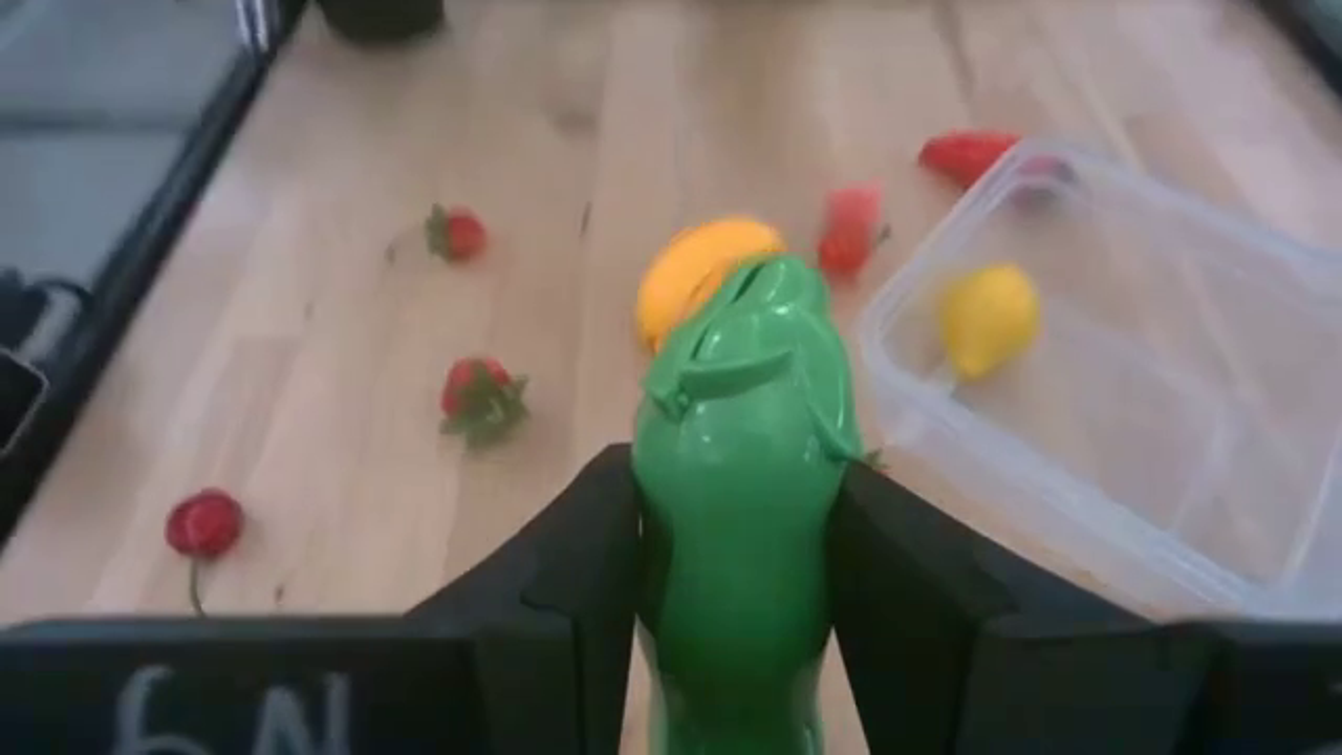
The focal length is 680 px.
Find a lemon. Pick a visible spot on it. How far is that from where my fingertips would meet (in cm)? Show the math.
Where the fingertips would meet: pixel (734, 489), depth ≈ 10.9 cm
Lemon: pixel (990, 300), depth ≈ 30.0 cm
Ahead = object depth - fingertip depth = 30.0 - 10.9 = 19.1 cm
Right of the fingertips ≈ 13.3 cm
Down from the fingertips ≈ -5.1 cm
Total distance = sqrt(ahead^2 + right^2 + down^2) = sqrt(19.1^2 + 13.3^2 + (-5.1)^2) = 23.8 cm
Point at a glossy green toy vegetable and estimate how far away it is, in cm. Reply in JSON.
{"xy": [747, 447], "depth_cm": 8.5}
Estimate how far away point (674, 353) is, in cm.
9.3
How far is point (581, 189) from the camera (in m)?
0.401
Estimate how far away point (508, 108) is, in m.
0.447
